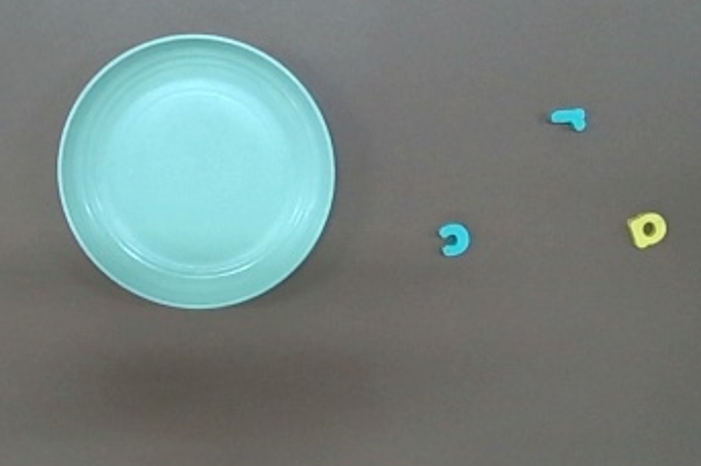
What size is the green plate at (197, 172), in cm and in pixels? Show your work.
Real size: about 19.9 cm
Edges: (58, 172), (336, 172)
Apparent size = 336 - 58 = 278 px
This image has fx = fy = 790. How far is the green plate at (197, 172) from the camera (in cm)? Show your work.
Depth = focal length * real size / apparent size = 790 * 19.9 / 278 = 56.6 cm
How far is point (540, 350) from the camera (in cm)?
62.5
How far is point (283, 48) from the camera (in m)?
0.574
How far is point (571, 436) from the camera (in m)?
0.641
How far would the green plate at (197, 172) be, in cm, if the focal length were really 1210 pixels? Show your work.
Depth = focal length * real size / apparent size = 1210 * 19.9 / 278 = 86.6 cm
